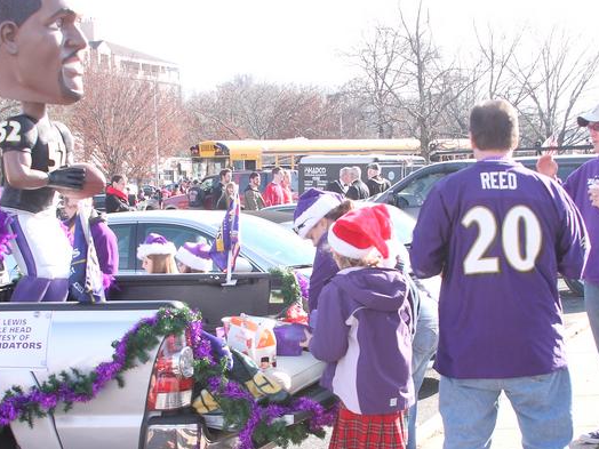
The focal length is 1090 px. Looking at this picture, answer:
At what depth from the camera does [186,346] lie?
195 inches

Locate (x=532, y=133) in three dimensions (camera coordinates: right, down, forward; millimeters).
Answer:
(11239, -4409, 52776)

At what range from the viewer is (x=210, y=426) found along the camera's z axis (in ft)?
16.4

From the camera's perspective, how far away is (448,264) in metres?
4.84

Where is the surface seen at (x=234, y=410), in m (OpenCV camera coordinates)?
(-0.30, 0.86, 4.98)

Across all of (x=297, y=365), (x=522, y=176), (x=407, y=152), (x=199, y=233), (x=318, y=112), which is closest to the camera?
(x=522, y=176)

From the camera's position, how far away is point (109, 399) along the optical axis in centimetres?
490

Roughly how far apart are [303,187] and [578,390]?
82.1 feet

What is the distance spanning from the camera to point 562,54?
167 feet

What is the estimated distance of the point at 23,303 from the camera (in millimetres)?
5183

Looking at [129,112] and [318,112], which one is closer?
[129,112]

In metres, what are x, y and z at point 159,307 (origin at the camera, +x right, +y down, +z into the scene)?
(-0.63, 0.38, 4.90)

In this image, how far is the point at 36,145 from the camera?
623 centimetres

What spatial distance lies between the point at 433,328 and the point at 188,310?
183cm

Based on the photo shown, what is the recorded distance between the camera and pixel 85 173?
19.8ft

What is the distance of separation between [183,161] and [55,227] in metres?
72.0

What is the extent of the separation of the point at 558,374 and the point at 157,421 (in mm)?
1799

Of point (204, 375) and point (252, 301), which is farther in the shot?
point (252, 301)

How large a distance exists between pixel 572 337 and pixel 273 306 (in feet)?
19.3

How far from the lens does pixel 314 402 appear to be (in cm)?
535

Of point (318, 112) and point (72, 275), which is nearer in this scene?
point (72, 275)

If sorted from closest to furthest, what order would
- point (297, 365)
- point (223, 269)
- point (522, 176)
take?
point (522, 176) < point (297, 365) < point (223, 269)

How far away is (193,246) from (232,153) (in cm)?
3370
